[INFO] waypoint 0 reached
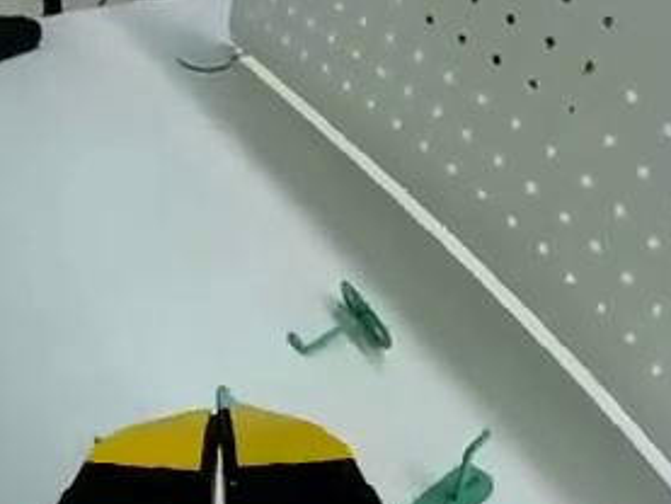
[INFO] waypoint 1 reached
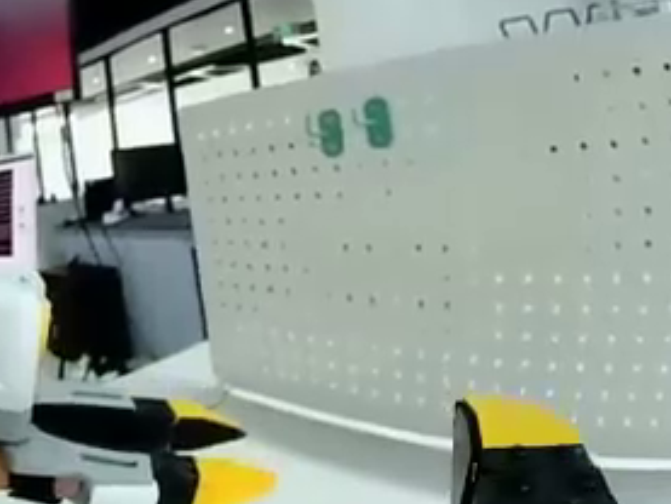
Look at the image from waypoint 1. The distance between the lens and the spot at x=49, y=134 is 5.038 meters.
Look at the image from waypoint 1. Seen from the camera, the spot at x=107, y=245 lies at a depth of 2.532 meters.
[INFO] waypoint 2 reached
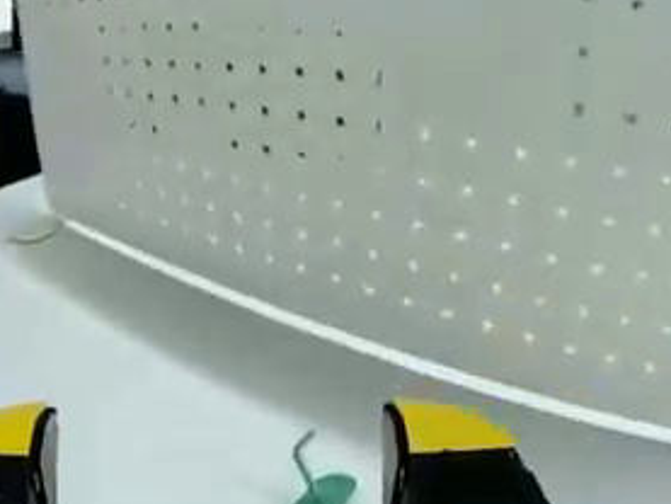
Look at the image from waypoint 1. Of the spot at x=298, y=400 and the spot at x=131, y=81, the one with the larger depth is the spot at x=131, y=81.
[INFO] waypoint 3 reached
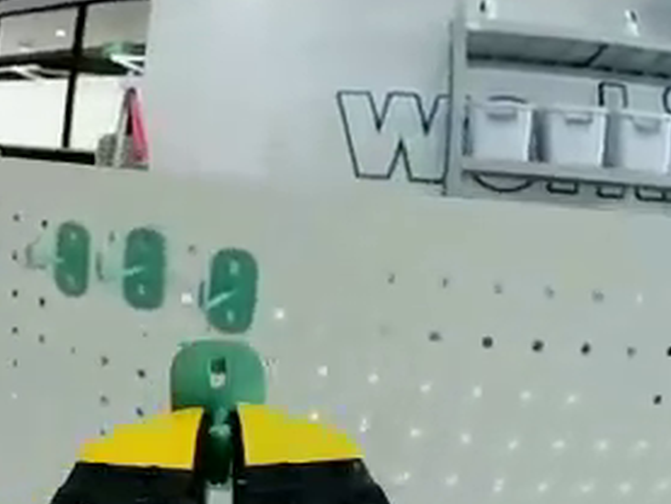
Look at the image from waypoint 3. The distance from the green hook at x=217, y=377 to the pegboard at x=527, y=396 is 0.169 meters.
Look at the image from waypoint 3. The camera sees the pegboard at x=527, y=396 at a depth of 0.236 meters.
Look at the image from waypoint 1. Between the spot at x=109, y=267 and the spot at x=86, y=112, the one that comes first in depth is the spot at x=109, y=267.
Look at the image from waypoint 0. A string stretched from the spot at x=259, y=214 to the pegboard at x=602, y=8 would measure 0.234 meters.
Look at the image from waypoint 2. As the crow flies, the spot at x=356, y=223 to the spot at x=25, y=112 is 2.444 meters.
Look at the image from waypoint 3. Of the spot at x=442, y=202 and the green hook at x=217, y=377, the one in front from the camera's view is the green hook at x=217, y=377.
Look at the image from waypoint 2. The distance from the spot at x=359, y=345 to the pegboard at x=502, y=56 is 0.204 meters.
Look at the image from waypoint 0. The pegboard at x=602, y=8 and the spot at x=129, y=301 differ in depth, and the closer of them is the pegboard at x=602, y=8.
